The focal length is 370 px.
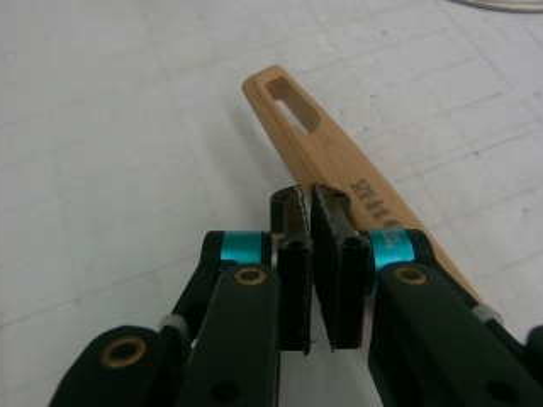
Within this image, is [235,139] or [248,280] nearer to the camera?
[248,280]

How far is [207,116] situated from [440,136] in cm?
8.7

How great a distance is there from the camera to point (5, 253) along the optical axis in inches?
4.71

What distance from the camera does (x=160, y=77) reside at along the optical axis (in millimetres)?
151

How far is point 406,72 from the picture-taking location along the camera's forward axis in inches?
5.89

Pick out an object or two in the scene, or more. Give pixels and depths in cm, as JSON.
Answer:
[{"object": "wooden handle", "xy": [333, 148], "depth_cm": 9.4}]

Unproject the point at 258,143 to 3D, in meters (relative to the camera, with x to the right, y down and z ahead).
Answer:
(-0.005, -0.022, 0.136)

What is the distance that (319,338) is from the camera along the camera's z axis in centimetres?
10.3

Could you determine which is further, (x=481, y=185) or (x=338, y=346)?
(x=481, y=185)

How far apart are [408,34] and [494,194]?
0.079 metres

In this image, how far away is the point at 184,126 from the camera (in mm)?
140

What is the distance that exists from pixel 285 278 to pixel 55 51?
0.154 m

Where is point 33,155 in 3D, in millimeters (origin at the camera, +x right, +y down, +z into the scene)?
(-89, -18, 136)

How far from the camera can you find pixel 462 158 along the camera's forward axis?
0.131 meters

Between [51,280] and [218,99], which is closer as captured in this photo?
[51,280]

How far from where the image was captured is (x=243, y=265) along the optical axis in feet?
0.223

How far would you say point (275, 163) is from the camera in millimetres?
132

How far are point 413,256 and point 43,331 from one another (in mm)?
106
